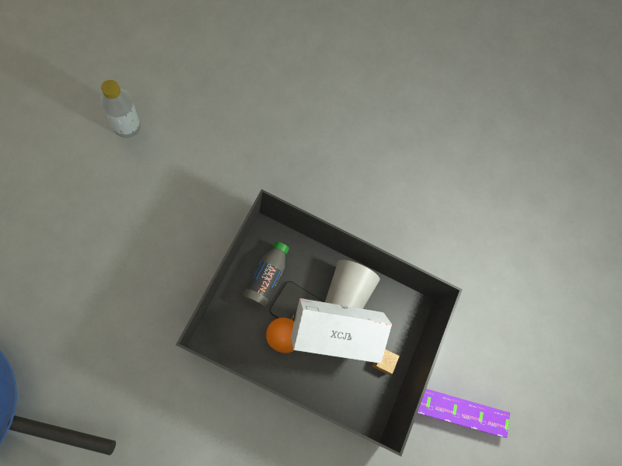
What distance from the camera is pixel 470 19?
3.915 ft

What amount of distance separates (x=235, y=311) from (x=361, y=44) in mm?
671

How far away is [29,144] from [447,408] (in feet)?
3.07

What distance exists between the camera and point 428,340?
0.90 m

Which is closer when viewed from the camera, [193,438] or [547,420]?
[193,438]

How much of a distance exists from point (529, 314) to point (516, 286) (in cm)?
6.2

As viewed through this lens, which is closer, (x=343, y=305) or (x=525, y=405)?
(x=343, y=305)

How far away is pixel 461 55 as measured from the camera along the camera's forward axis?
3.803 feet

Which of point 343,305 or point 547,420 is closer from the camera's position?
point 343,305

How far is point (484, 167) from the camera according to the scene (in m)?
1.08

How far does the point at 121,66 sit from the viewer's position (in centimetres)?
102.0

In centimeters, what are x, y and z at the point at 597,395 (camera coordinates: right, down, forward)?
(57.4, 32.7, 97.6)

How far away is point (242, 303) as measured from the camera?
919mm

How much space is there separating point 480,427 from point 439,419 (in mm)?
78

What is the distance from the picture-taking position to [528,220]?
1.06m

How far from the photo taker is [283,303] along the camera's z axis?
0.92 m

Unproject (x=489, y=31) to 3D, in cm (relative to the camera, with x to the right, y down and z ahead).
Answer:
(43.7, -49.4, 119.2)

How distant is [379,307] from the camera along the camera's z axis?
0.96 meters

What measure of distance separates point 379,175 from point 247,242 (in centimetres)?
31.8

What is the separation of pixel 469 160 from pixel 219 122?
1.808ft

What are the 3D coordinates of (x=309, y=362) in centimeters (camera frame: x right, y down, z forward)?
(-0.2, 24.1, 90.8)
